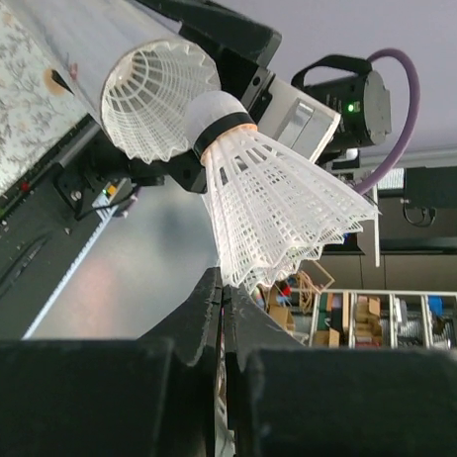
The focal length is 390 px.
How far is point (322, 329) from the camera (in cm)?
398.4
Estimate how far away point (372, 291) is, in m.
4.068
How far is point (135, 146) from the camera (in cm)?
20.2
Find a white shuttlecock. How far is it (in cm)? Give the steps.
Pixel: (150, 86)
Endpoints: (128, 155), (184, 40)
Size in the image = sqrt((184 - 128)^2 + (155 - 40)^2) = 128 px
True size: about 6.4 cm
Depth = focal length * true size / size in the image = 390 * 6.4 / 128 = 19.5 cm
